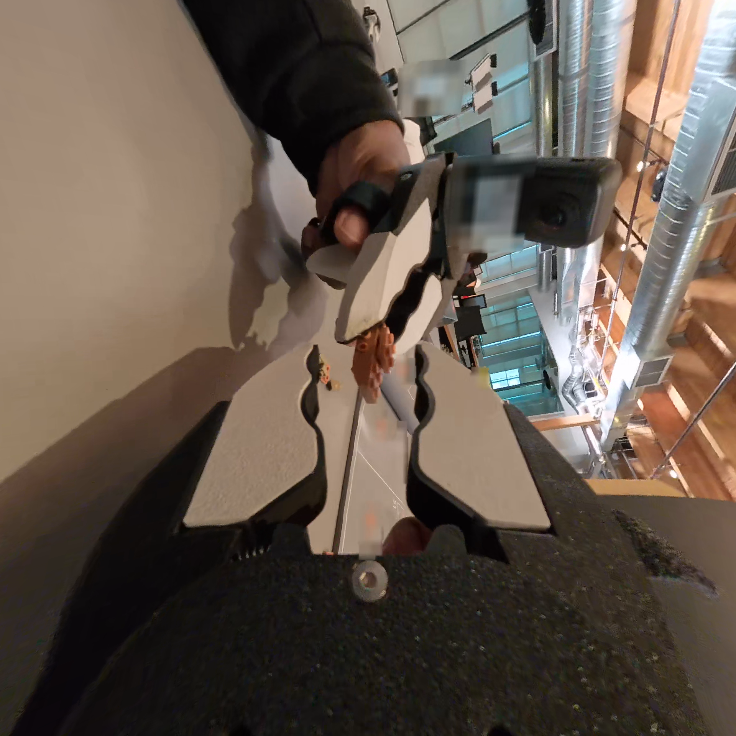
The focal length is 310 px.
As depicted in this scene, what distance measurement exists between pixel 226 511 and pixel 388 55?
6236 millimetres

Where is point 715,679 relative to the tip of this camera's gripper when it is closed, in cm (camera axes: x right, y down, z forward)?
(42.0, 38.5, 22.8)

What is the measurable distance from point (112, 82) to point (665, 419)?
5.95 meters

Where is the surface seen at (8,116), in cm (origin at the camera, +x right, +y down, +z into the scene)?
(-11.6, -8.1, 9.9)

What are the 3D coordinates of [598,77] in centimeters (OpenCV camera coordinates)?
(255.0, -321.0, 340.9)

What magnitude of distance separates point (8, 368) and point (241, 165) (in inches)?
7.25

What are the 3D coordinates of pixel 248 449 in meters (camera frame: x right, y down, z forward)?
(-0.030, 0.020, 0.076)

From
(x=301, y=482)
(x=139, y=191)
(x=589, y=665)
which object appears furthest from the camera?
(x=139, y=191)

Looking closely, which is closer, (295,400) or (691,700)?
(691,700)

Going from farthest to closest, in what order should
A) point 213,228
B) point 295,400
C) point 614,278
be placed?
point 614,278 → point 213,228 → point 295,400

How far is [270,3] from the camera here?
182 mm

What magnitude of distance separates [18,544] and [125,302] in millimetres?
82

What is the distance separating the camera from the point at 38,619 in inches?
3.18

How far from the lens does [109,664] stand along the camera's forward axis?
0.04 metres

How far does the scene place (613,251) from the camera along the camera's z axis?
477.9 centimetres

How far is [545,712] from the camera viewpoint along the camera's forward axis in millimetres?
38

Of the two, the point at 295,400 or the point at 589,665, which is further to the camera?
the point at 295,400

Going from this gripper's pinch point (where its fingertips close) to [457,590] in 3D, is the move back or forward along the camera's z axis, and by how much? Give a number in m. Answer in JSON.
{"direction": "back", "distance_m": 0.095}

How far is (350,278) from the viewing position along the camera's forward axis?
146mm

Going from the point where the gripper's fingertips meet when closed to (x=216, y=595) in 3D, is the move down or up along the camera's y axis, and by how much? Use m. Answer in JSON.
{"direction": "down", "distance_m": 0.045}

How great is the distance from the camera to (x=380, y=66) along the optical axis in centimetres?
409.4

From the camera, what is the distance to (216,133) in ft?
0.63

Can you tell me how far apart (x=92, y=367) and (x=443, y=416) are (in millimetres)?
117

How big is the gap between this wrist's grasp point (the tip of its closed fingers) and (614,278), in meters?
6.14

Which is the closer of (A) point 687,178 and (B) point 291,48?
(B) point 291,48

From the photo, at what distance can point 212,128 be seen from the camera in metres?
0.19

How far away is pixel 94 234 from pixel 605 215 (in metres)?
0.24
